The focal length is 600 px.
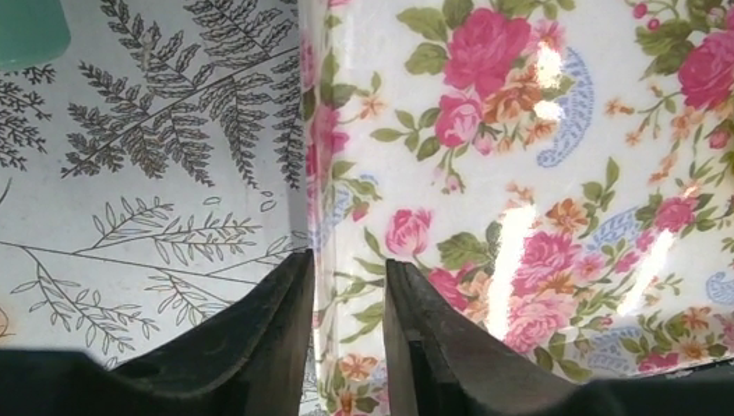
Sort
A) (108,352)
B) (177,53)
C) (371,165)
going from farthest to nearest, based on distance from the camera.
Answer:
(108,352) > (371,165) > (177,53)

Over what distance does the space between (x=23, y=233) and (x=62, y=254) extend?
0.012 meters

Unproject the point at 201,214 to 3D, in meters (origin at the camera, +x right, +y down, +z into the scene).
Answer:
(-0.050, 0.002, 0.180)

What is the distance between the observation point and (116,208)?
6.79 inches

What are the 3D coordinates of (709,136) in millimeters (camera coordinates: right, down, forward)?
(116, -24, 205)

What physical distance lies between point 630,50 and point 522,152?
0.141ft

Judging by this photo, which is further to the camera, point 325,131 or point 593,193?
point 593,193

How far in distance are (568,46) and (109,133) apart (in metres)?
0.131

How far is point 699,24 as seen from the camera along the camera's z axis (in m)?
0.180

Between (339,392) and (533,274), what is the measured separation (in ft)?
0.280

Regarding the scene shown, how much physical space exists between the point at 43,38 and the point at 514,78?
122mm

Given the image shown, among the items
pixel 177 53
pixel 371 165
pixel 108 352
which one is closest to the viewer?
pixel 177 53

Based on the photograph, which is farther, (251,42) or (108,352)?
(108,352)

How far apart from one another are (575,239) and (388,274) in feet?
0.360

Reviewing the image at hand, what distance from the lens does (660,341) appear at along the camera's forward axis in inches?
10.18

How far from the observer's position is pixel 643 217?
8.65 inches

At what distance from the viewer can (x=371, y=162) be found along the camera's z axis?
0.590 feet

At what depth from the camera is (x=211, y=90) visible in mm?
160

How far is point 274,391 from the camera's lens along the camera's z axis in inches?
3.79

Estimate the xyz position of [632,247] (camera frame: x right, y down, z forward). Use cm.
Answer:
(10.0, 1.5, 22.7)

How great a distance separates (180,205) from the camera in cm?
17.7

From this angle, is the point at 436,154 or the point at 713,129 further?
the point at 713,129

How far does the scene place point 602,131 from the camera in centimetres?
19.4
